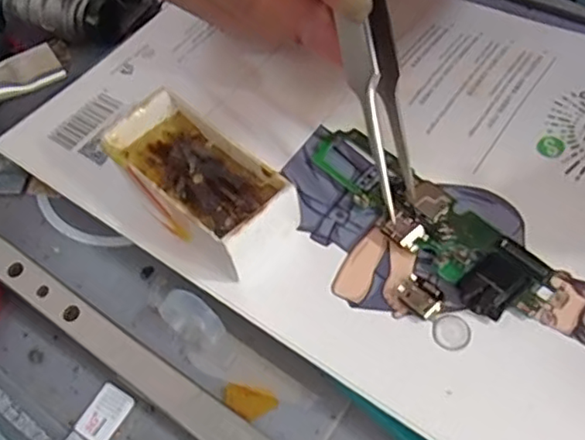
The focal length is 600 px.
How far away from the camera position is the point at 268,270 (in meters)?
0.139

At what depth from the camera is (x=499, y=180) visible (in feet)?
0.472

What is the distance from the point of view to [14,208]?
17.6cm

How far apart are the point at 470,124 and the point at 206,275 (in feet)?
0.252

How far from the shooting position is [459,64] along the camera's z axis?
0.167 metres

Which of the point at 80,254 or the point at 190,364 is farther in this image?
the point at 80,254

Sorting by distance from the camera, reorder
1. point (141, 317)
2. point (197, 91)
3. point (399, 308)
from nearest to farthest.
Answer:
point (399, 308) → point (141, 317) → point (197, 91)

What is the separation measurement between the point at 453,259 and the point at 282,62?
83 millimetres

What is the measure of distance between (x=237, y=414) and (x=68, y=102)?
4.22 inches

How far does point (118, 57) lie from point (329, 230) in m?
0.098

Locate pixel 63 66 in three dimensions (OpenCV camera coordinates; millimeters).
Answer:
(-71, -48, 188)

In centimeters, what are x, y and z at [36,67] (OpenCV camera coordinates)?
(-7.9, -4.7, 18.6)

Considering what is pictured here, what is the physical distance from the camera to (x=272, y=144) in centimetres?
15.9

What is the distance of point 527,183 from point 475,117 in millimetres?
24

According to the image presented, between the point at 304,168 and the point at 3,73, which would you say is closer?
the point at 304,168

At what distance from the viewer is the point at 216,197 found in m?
0.142

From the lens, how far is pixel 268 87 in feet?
0.571

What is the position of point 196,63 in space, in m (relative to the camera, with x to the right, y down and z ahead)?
(-0.030, -0.048, 0.185)

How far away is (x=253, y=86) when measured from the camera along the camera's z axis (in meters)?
0.175

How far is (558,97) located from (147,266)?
0.376 ft

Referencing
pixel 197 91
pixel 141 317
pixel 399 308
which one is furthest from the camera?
pixel 197 91

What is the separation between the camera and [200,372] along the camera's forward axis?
0.141 metres
